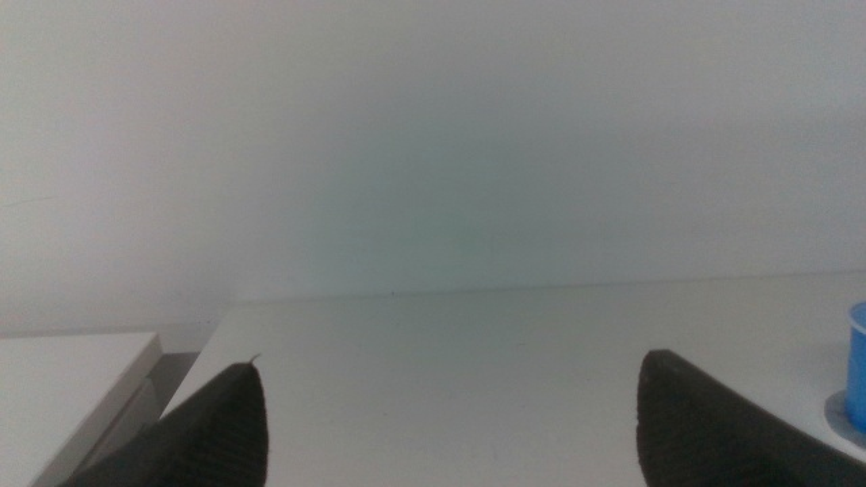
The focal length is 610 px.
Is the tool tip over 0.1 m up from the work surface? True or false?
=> True
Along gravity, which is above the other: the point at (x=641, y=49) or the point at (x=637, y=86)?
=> The point at (x=641, y=49)
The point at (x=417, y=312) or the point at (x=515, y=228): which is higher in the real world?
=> The point at (x=515, y=228)
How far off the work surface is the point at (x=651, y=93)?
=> 0.199 m
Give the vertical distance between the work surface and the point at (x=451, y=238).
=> 0.060 m
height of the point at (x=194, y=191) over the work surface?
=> 0.127 m
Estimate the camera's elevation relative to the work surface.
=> 0.282 m
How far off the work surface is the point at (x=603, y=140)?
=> 0.155 m
